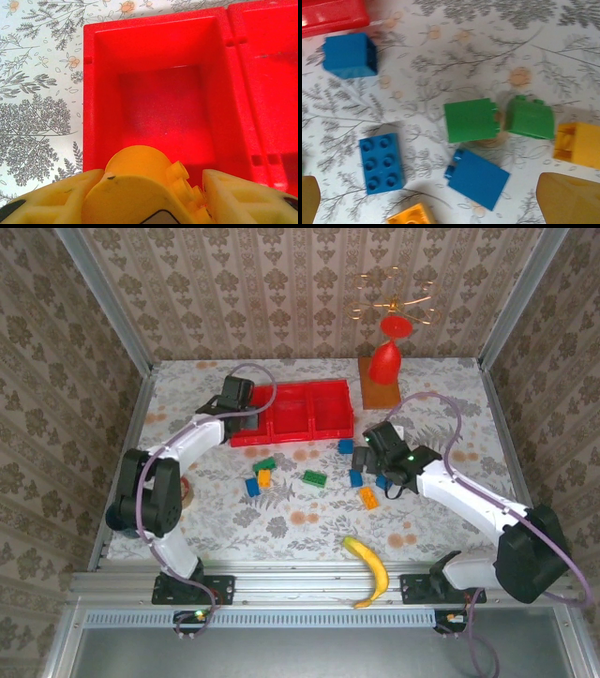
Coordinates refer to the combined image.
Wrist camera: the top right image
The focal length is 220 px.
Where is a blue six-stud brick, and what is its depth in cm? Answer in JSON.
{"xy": [382, 162], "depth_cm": 18.4}
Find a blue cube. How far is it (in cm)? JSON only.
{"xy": [349, 54], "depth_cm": 19.2}
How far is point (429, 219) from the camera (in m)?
0.178
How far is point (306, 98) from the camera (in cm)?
22.4
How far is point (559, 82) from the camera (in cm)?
20.1
